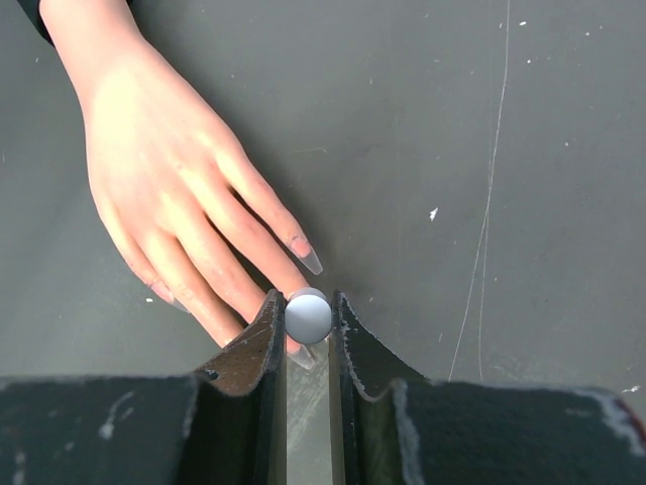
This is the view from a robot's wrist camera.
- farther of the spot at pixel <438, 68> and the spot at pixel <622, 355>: The spot at pixel <438, 68>.
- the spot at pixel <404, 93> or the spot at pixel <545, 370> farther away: The spot at pixel <404, 93>.
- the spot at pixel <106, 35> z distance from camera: 197 millimeters.
